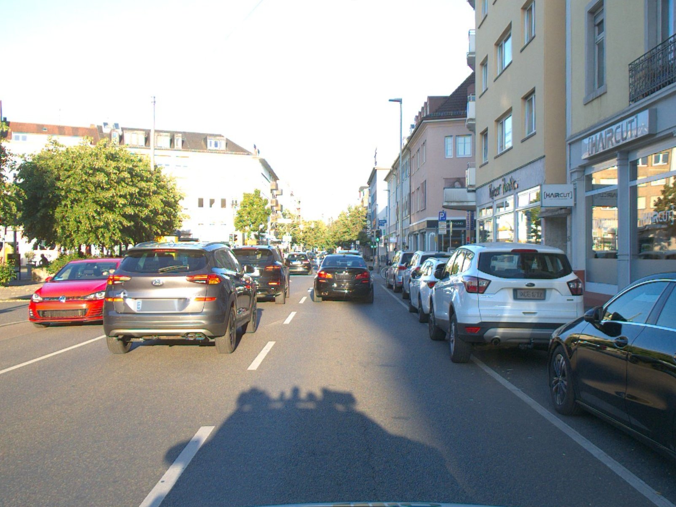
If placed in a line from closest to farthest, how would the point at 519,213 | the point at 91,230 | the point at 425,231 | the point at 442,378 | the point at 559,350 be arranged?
the point at 559,350 → the point at 442,378 → the point at 519,213 → the point at 91,230 → the point at 425,231

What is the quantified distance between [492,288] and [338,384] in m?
2.54

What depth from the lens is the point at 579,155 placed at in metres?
18.9

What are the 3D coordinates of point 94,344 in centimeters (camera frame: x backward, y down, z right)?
(-1167, 148, -414)

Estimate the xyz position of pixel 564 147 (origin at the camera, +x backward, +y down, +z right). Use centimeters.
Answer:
(-2194, -327, 733)

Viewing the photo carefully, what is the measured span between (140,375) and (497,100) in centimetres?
2341

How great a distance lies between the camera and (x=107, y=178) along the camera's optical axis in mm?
34381

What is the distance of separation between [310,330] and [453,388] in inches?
244

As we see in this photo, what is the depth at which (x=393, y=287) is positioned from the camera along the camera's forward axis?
3018 cm

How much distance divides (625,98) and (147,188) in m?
30.3

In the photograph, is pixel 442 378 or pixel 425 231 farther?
pixel 425 231

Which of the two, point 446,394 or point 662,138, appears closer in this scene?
point 446,394

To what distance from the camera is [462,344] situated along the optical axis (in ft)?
31.1

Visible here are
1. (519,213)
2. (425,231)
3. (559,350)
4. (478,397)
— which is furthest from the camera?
(425,231)

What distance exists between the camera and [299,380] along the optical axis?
8350 millimetres

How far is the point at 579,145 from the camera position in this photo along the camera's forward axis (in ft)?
62.1

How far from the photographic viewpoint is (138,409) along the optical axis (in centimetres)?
675

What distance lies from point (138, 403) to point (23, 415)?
106 centimetres

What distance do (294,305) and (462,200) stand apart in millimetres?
15850

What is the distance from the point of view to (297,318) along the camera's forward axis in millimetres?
16073

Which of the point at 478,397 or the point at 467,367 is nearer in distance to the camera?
the point at 478,397

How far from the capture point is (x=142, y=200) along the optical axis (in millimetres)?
39390

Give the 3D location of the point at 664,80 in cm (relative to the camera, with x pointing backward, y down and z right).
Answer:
(-1354, -330, 655)
